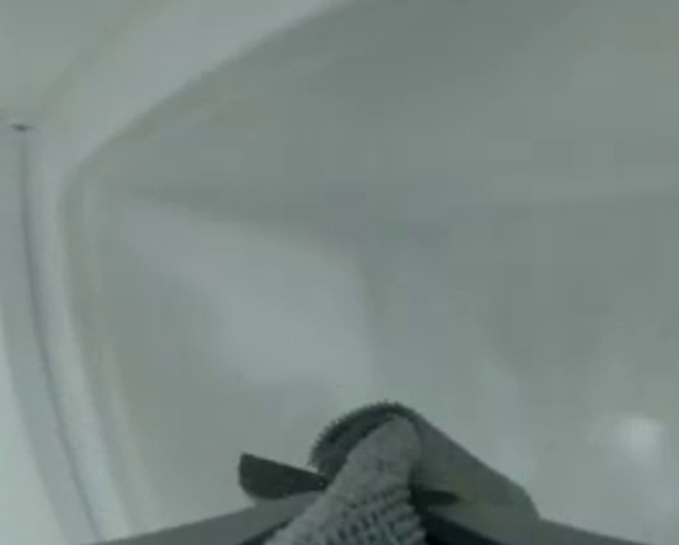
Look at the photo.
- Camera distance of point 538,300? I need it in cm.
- 18.9 cm.
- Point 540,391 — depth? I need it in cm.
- About 18.7 cm.
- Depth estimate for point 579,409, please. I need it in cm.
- It's 17.7 cm away.
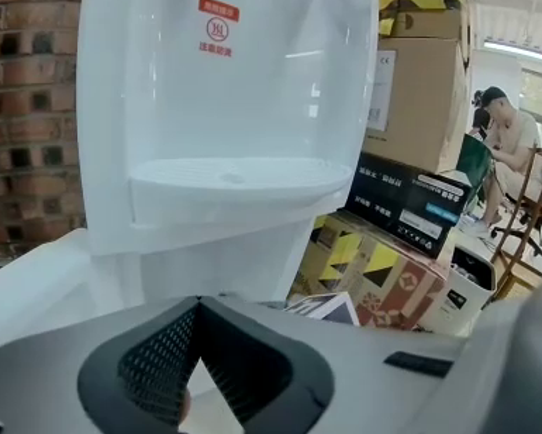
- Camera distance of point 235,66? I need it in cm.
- 15.0 cm.
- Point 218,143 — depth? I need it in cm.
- About 16.9 cm.
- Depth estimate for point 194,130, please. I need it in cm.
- It's 15.0 cm away.
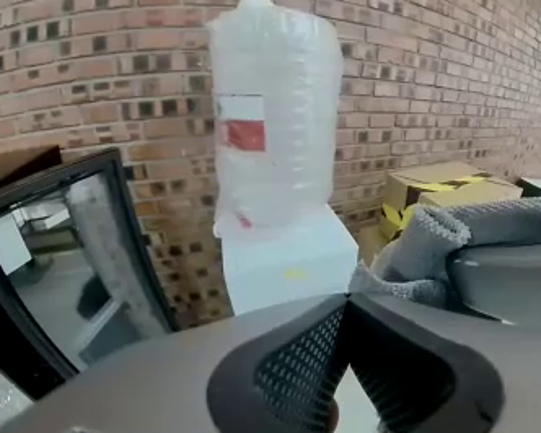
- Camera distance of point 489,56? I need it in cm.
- 68.0 cm.
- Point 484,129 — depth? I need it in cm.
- About 88.1 cm.
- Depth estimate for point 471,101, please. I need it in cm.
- It's 79.0 cm away.
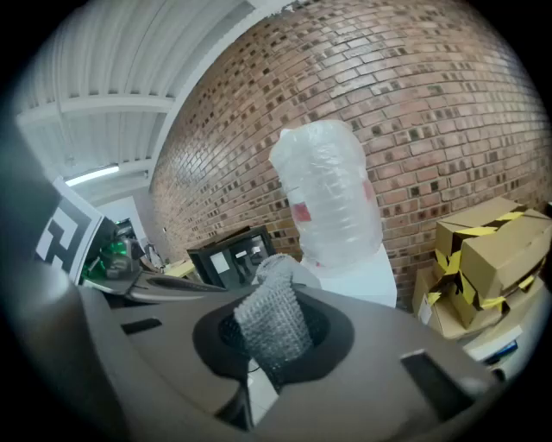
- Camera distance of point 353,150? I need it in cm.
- 27.4 cm.
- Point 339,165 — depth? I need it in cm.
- About 27.5 cm.
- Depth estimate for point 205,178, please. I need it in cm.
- It's 98.2 cm away.
